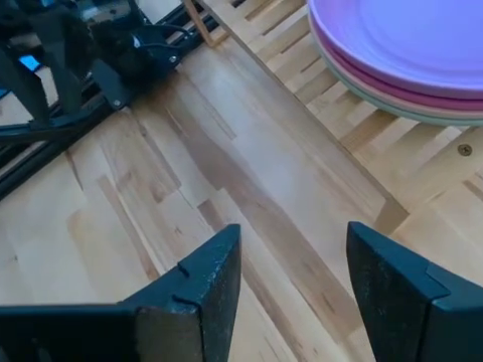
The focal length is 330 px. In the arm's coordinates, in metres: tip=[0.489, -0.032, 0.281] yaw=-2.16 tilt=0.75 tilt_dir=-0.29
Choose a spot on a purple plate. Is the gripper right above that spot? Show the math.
Purple plate: pixel (440, 50)
Spot straight below the gripper: (341, 281)
Gap right in the image ≈ 0.079 m
Gap up in the image ≈ 0.120 m
Image right, in the arm's axes = (cos(yaw), sin(yaw)) = (cos(-2.16), sin(-2.16)) = (-0.556, -0.831)
Image up, in the arm's axes = (-sin(yaw), cos(yaw)) = (0.831, -0.556)
Move = gap right × image right + gap up × image up = 0.079 × (-0.556, -0.831) + 0.120 × (0.831, -0.556) = (0.056, -0.132) m
New position = tip + move = (0.489, -0.032) + (0.056, -0.132) = (0.545, -0.164) m
Distance to move = √(0.056² + (-0.132)²) = 0.143 m
Lined up (within 0.02 m)? 0.143 ≥ 0.02, so no
